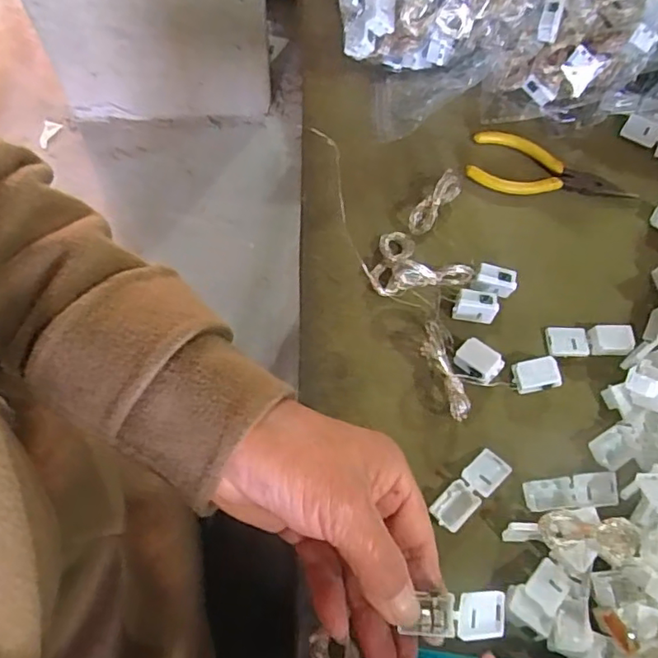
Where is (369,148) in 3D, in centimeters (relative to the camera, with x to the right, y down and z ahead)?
(3.1, -13.6, 41.8)

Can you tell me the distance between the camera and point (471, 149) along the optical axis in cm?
41.9

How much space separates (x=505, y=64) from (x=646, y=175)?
0.137 metres

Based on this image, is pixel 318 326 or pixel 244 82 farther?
pixel 244 82

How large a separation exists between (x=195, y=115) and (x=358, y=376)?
41.59 inches

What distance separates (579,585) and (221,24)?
42.46 inches

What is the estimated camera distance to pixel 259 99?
118.0cm

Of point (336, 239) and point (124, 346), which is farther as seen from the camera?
point (336, 239)

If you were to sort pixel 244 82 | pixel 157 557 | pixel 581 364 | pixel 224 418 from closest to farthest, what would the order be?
pixel 224 418 → pixel 581 364 → pixel 157 557 → pixel 244 82

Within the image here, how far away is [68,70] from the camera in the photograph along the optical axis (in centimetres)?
112.4

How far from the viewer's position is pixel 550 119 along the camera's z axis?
42.9 cm

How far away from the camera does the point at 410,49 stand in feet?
1.294

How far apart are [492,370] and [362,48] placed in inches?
9.35

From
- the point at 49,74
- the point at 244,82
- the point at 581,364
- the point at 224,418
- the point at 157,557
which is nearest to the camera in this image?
the point at 224,418

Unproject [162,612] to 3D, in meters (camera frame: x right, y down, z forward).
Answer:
(-0.116, 0.198, 0.388)

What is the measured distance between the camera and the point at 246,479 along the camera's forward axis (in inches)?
9.38

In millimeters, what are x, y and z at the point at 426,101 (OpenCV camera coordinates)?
(74, -172, 421)

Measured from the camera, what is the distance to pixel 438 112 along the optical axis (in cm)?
41.7

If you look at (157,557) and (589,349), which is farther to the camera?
(157,557)

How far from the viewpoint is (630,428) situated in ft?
1.116

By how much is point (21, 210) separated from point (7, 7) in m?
1.364

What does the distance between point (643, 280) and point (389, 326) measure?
0.185 meters

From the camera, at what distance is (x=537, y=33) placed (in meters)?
0.393
